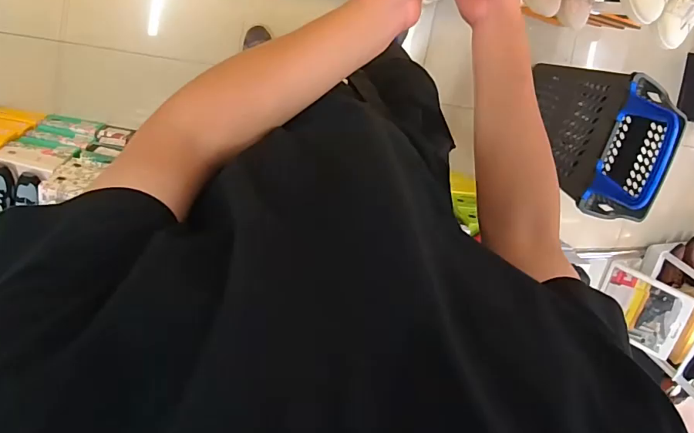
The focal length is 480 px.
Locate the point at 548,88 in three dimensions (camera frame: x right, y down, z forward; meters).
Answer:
(0.666, -0.394, 1.432)

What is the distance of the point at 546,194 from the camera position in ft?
1.55

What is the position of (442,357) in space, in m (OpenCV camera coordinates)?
(0.073, 0.115, 0.364)

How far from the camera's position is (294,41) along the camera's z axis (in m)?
0.42

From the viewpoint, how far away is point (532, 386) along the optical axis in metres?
0.37

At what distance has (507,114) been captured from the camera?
48.5cm

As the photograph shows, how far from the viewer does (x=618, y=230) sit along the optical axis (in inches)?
81.73

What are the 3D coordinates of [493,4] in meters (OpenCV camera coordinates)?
(0.169, -0.234, 0.486)

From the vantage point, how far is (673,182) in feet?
7.56

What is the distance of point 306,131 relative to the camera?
1.363 feet

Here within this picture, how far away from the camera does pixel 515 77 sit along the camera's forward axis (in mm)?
484

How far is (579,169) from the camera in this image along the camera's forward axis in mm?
1112
